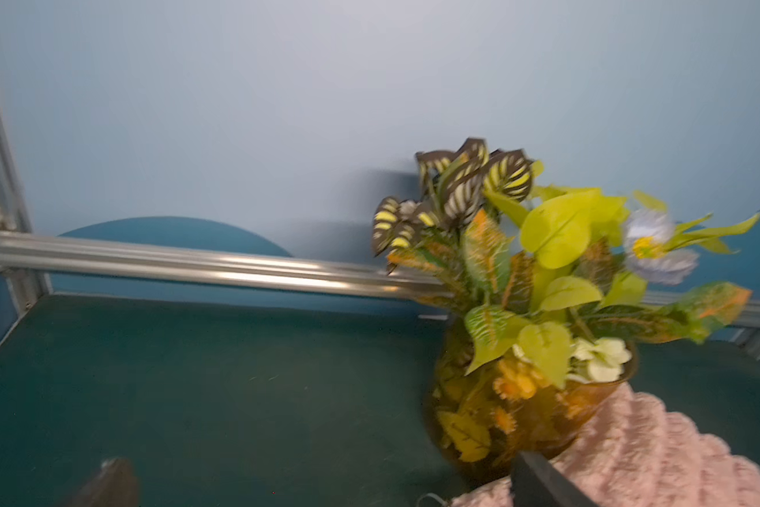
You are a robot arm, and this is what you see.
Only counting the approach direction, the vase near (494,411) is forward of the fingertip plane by 195 mm.
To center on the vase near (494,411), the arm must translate right.
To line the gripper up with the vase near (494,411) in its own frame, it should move 161 mm to the right and 208 mm down.
